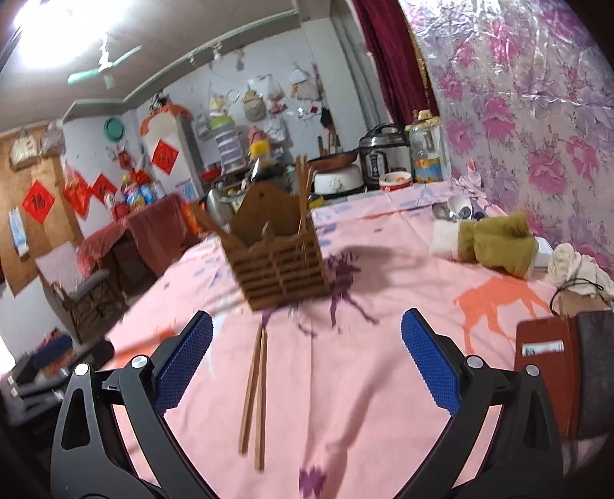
Q: Check: the surface at column 302, row 220 nearer than 20 cm to camera?
A: Yes
B: No
A: B: No
Q: Is the folded green towel near column 495, row 244 farther from the camera than the surface at column 254, row 196?
A: No
B: Yes
A: A: No
Q: Say the depth of the surface at column 179, row 385.
A: 6.8 cm
B: 3.4 cm
C: 4.8 cm
D: 9.5 cm
A: A: 6.8 cm
Q: How far into the scene is the surface at column 309, row 141, counting from the camera?
A: 240.6 cm
B: 498.5 cm
A: A: 240.6 cm
Q: Where along the depth axis is the surface at column 340, row 85, counting from the camera?
A: 312.5 cm
B: 195.3 cm
C: 122.0 cm
D: 76.2 cm
A: B: 195.3 cm
Q: The surface at column 179, row 385 is how far from the folded green towel near column 495, row 244?
A: 12.4 cm
B: 37.9 cm
C: 21.7 cm
D: 7.1 cm
A: B: 37.9 cm
Q: the surface at column 353, row 370 further than 55 cm from cam
A: Yes
B: No
A: B: No
Q: So how far away from us is the surface at column 190, row 306 in this picture?
A: 45.4 cm
B: 24.8 cm
A: A: 45.4 cm
